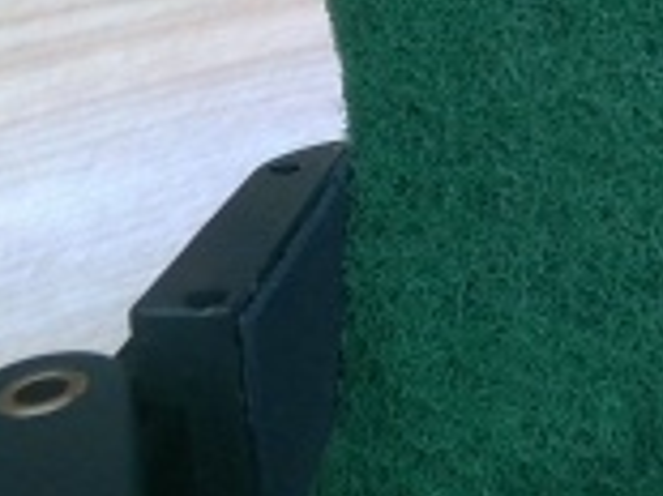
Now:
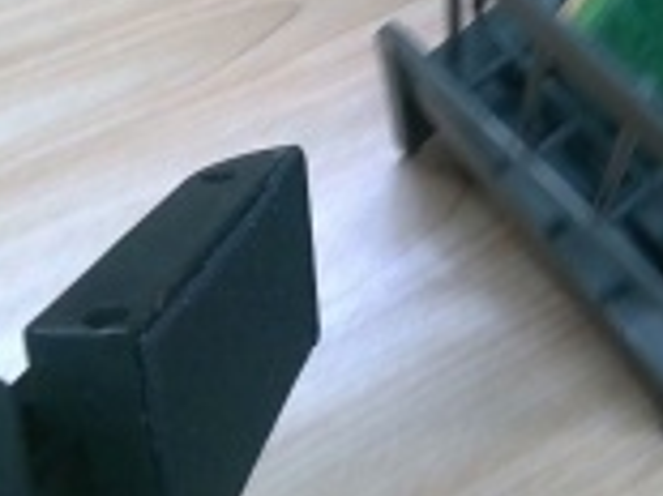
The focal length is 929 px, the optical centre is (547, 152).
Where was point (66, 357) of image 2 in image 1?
on the gripper
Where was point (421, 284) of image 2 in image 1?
out of view
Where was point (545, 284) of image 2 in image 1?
out of view
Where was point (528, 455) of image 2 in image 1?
out of view
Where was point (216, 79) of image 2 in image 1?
out of view
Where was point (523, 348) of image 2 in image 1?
out of view
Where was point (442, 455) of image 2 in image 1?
out of view
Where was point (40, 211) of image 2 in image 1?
out of view
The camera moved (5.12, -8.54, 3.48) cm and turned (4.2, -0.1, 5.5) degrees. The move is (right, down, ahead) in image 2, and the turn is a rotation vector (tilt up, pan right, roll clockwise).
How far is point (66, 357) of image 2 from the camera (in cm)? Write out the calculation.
In image 1: it moves with the camera, so can't triangulate
Depth ~ 6.5 cm
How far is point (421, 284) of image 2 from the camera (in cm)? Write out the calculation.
In image 1: out of view, so can't triangulate
Depth ~ 21.5 cm
